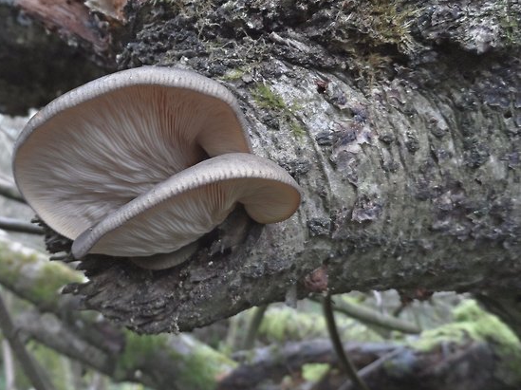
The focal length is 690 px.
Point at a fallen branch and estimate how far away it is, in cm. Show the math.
Pixel: (374, 317)
Edges: (334, 305), (419, 332)
Span in pixels = sqrt((419 - 334)^2 + (332 - 305)^2) = 89 px
Physical span ≈ 9.1 cm
Depth = focal length * physical span / span in pixels = 690 * 9.1 / 89 = 70.6 cm
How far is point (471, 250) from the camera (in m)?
0.392
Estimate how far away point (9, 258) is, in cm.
70.2
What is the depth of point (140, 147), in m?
0.361
